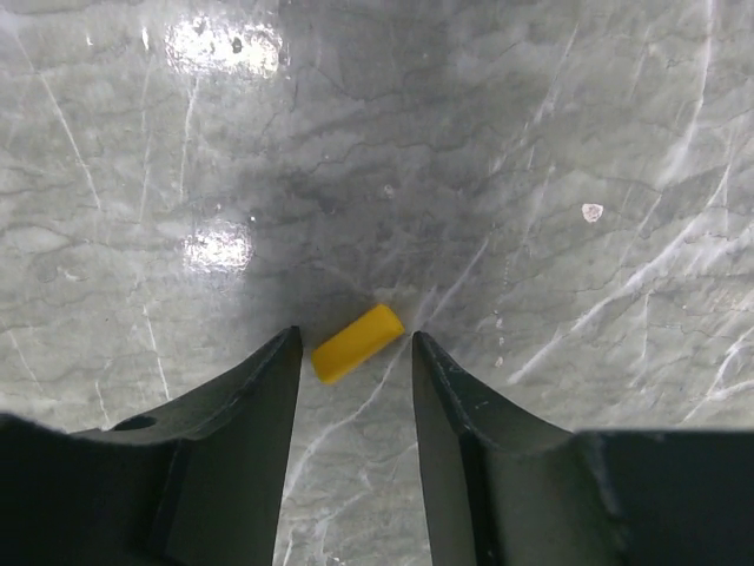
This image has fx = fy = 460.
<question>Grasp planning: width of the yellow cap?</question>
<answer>1.2 cm</answer>
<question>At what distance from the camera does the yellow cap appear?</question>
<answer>14.8 cm</answer>
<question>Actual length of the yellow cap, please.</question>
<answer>3.2 cm</answer>
